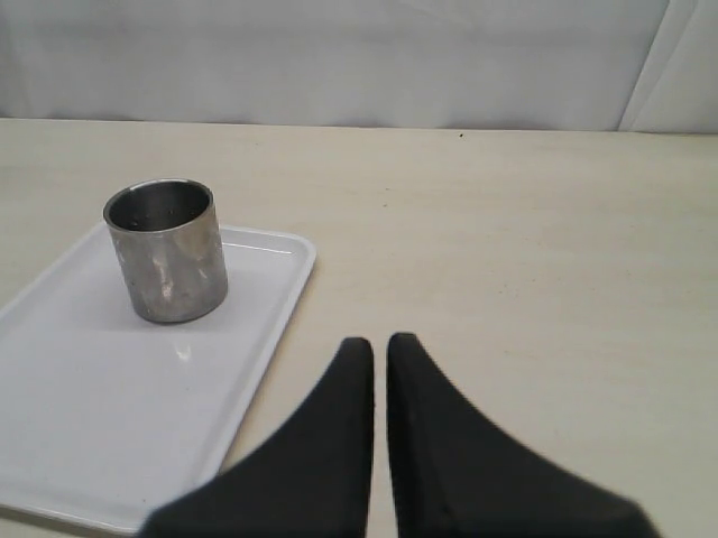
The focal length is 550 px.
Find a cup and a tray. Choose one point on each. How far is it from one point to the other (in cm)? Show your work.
Cup: pixel (164, 250), depth: about 36.1 cm
Tray: pixel (102, 416), depth: about 33.1 cm
Gap in the image plane: about 10.2 cm
Depth gap = 36.1 - 33.1 = 3.0 cm
Distance = sqrt(gap in the image plane^2 + depth gap^2) = sqrt(10.2^2 + 3.0^2) = 10.6 cm
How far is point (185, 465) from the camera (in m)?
0.30
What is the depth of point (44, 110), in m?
0.72
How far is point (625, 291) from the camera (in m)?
0.44
